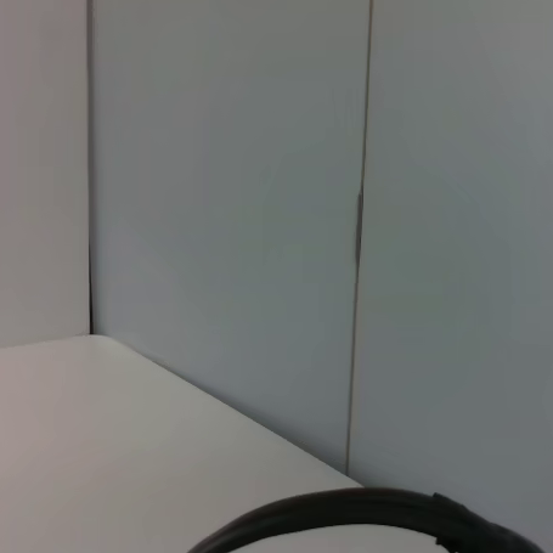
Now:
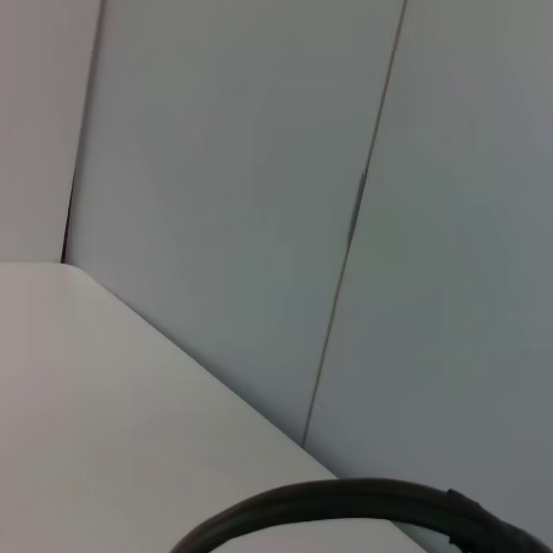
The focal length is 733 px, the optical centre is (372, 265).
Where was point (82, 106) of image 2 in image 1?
[86, 179]
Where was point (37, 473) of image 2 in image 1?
[86, 539]
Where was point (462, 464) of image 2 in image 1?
[505, 465]
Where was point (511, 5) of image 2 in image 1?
[471, 3]
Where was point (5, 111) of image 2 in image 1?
[13, 196]
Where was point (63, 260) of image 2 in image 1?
[92, 331]
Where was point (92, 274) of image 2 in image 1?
[121, 339]
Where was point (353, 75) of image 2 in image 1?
[333, 100]
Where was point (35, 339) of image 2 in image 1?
[72, 411]
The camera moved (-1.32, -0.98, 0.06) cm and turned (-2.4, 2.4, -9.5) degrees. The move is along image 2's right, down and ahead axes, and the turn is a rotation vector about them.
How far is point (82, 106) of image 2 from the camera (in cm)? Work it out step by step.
Match in image 1: (86, 179)
Lens distortion: small
With the camera's turn undone = (86, 179) rotated by (2.4, -2.4, 9.5) degrees = (69, 96)
Shift in x = 69 − 82 = -13 px
Pixels from centre = 69 − 372 = -303 px
Depth = (focal length × move right − pixels from centre × move ahead) / shift = (733 × (-1.32) − (-303) × 0.06) / (-13) = (-967.56 − (-18.18)) / (-13) = -949.38 / (-13) = 73.0 cm
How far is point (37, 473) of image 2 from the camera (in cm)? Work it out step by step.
Match in image 1: (86, 539)
Lens distortion: small
With the camera's turn undone = (86, 539) rotated by (2.4, -2.4, 9.5) degrees = (15, 456)
Shift in x = 15 − 37 = -22 px
Pixels from centre = 15 − 372 = -357 px
Depth = (focal length × move right − pixels from centre × move ahead) / shift = (733 × (-1.32) − (-357) × 0.06) / (-22) = (-967.56 − (-21.42)) / (-22) = -946.14 / (-22) = 43.0 cm
